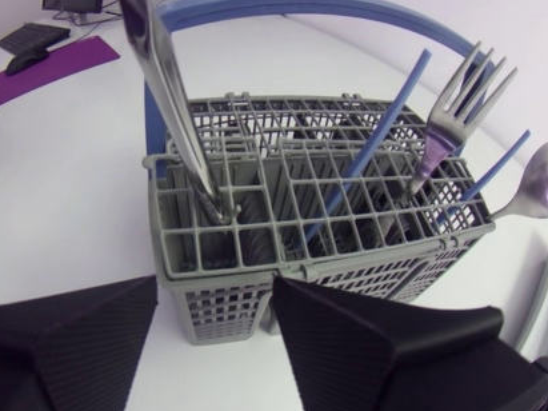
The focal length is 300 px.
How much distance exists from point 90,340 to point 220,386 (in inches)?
6.66

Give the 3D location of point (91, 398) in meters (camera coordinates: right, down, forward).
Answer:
(-0.043, 0.050, 0.054)

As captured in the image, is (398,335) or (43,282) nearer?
(398,335)

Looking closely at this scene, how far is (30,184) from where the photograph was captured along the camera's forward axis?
281 millimetres

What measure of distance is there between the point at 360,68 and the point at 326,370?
674mm

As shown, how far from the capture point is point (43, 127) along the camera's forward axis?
354 millimetres

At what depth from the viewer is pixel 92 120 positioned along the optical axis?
375mm

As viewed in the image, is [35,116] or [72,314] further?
[35,116]

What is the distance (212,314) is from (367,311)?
0.12m

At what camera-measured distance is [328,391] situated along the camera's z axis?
71 millimetres

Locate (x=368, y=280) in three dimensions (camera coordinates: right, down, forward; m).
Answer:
(0.065, 0.050, 0.193)

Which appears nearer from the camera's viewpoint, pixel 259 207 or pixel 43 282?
pixel 259 207

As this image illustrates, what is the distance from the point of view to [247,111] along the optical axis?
0.691 ft

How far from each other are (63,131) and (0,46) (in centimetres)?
85.4

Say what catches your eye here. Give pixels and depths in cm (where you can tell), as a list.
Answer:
- tall silver utensil [171,99]
- blue handle [339,11]: 11.8 cm
- fork [466,99]: 11.9 cm

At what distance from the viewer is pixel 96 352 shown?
6.0 centimetres

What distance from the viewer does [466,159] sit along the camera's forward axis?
448 mm

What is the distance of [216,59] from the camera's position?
1.800ft
